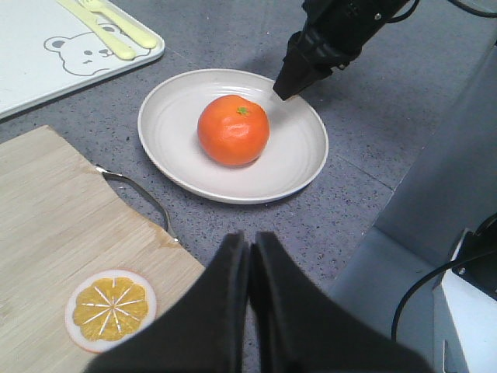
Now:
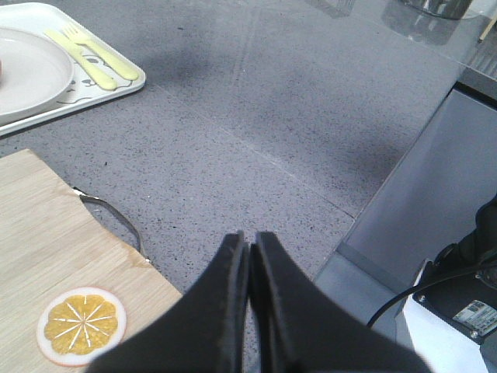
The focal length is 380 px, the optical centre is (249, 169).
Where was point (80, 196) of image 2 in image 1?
[103, 174]
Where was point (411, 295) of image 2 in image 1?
[449, 269]
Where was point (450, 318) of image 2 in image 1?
[493, 291]
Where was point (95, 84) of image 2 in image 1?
[112, 54]
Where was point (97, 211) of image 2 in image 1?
[121, 189]
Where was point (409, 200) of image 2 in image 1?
[443, 167]
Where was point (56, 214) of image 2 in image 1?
[79, 193]
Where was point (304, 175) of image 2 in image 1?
[337, 144]
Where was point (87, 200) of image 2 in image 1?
[110, 177]
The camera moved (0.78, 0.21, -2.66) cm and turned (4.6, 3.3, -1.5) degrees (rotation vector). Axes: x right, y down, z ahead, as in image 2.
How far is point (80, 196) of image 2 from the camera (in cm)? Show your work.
Same point in image 1: (103, 174)
Lens distortion: small
Without the rotation = (103, 174) rotated by (-4.6, -3.3, 1.5) degrees = (76, 201)
Parallax in y = 201 - 196 = 5 px, too small to triangulate
Depth by eye ≈ 36.0 cm
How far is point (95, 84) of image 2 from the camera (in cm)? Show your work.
Same point in image 1: (112, 54)
Lens distortion: small
Without the rotation = (112, 54) rotated by (-4.6, -3.3, 1.5) degrees = (93, 81)
Parallax in y = 81 - 84 = -3 px, too small to triangulate
Depth by eye ≈ 50.4 cm
